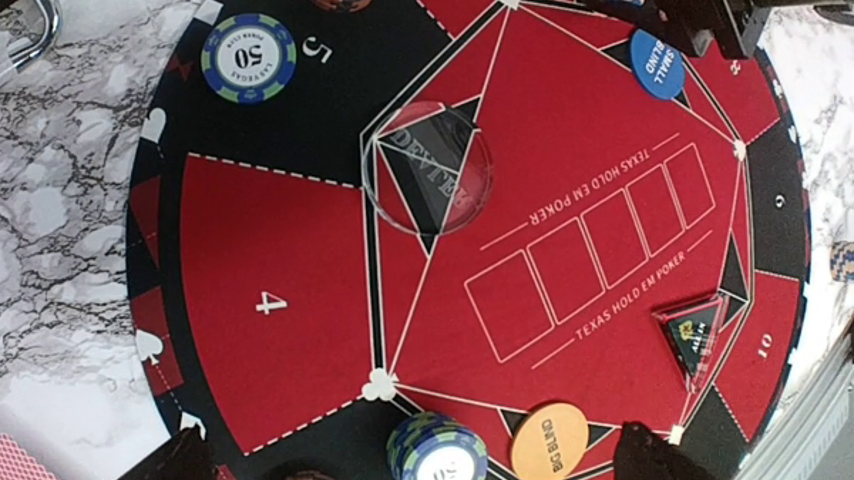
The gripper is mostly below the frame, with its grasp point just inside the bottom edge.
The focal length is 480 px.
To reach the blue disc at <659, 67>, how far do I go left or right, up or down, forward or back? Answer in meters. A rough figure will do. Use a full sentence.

In gripper coordinates, the offset from the fingertips to the blue disc at <659, 67> is 0.16 m to the right, 0.06 m up and 0.22 m forward.

